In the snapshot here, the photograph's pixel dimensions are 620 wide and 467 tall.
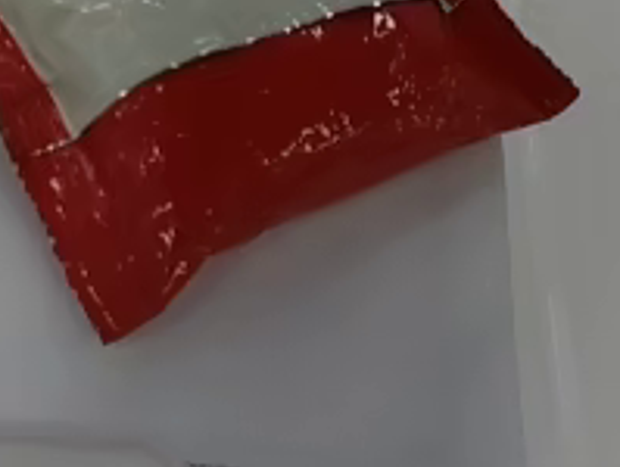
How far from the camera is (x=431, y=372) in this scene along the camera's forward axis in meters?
0.35

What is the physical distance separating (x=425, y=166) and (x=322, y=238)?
6.0 cm

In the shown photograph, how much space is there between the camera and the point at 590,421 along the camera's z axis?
0.36 m

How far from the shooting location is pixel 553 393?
362 mm

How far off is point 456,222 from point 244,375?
0.381ft

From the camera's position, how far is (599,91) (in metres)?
0.45

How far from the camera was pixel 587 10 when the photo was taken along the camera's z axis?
47.8cm

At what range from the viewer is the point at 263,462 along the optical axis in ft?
1.05

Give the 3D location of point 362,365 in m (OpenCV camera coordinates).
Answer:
(0.019, 0.049, 0.347)

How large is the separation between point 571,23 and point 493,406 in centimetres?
21.6

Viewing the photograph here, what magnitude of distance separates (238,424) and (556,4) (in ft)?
0.91

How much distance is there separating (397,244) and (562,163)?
0.318 feet

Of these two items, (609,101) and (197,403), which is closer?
(197,403)

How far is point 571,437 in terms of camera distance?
0.35 metres

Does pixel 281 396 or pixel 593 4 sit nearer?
pixel 281 396

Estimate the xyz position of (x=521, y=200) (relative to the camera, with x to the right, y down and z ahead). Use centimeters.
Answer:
(9.1, -1.4, 40.5)

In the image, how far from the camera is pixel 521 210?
40.2 centimetres

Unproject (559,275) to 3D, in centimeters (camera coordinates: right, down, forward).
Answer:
(10.3, 1.7, 39.0)

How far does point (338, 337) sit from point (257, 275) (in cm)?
3.8

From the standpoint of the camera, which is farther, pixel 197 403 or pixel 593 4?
pixel 593 4

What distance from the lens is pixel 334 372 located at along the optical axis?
34.3 cm
